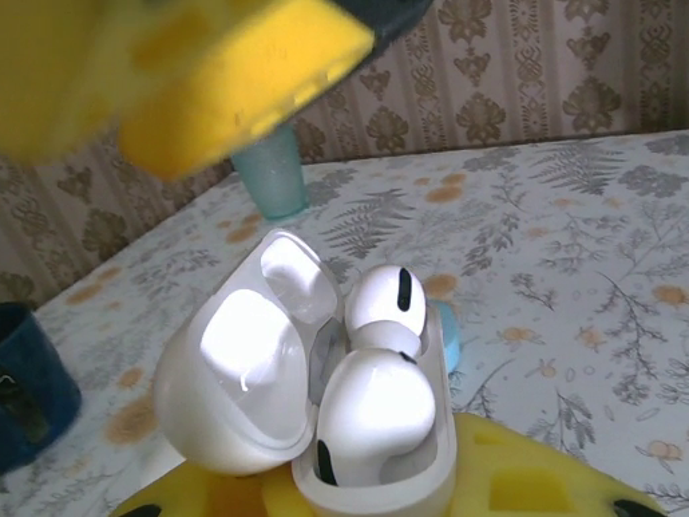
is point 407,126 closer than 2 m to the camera Yes
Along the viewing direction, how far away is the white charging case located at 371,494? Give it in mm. 59 mm
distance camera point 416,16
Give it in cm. 12.8 cm
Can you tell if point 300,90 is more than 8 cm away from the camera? Yes
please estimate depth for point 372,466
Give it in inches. 2.5 in
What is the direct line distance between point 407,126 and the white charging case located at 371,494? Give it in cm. 73.0 cm
